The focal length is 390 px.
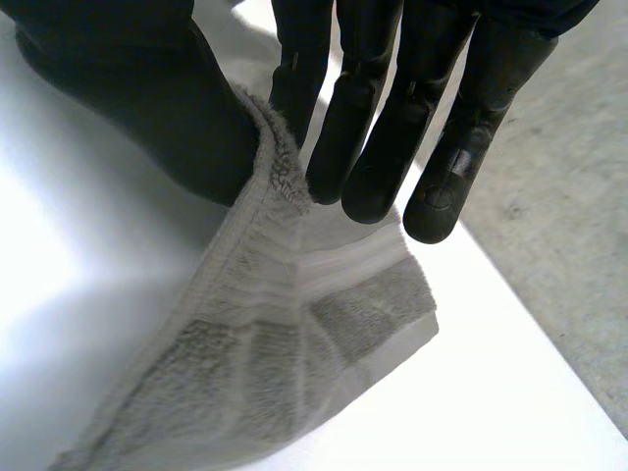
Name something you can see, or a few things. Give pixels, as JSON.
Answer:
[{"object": "towel", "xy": [276, 373]}]

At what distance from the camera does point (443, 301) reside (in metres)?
0.487
